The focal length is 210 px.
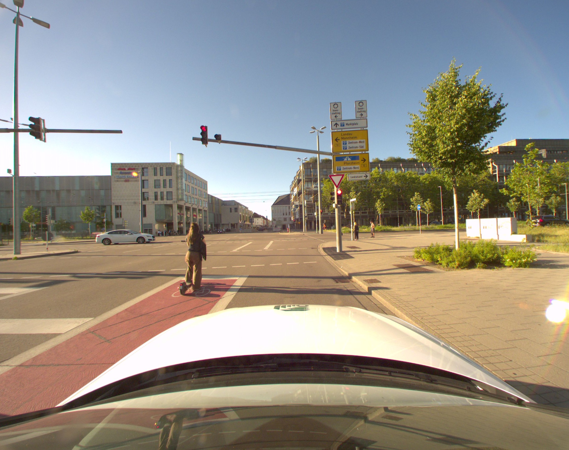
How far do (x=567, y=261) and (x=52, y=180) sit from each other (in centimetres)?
9173

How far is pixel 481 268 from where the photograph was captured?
19.3 ft

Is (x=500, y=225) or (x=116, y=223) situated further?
(x=116, y=223)

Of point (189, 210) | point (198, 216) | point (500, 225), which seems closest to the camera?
point (500, 225)

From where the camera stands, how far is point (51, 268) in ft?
26.8

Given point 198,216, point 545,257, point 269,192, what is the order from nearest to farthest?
point 545,257
point 269,192
point 198,216

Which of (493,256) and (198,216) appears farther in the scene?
(198,216)

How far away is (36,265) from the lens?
8.69 metres

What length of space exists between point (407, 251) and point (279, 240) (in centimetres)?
1242

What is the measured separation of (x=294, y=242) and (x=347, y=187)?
42131 millimetres

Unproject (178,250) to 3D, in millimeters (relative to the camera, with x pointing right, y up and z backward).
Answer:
(-7194, -1722, -13894)

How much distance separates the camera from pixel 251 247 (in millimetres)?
14616

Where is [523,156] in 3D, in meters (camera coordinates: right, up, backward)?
(19.74, 5.61, -17.88)

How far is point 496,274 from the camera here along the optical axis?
522 centimetres

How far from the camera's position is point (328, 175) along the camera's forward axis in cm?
1134

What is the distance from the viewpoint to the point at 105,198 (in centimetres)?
6033

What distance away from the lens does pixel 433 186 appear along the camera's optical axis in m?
61.9

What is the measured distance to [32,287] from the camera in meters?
5.44

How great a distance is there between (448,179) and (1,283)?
45.4 feet

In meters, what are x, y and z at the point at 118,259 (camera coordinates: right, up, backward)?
(-8.16, -1.68, -10.21)

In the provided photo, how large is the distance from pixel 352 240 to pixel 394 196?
50556mm

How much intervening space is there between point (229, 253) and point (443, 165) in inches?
408

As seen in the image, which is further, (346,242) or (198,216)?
(198,216)
